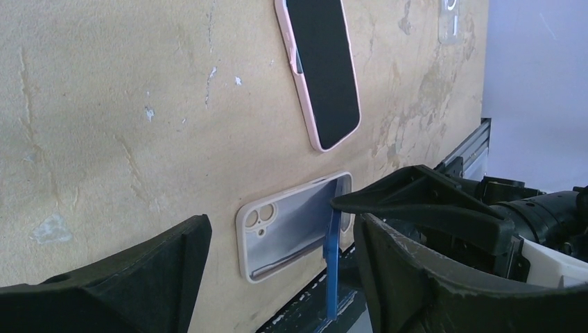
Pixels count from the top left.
distance from fingertips to the pink case at pixel 286,26:
16.9 cm
the phone at pixel 311,19 from gripper fingertips:
18.9 cm
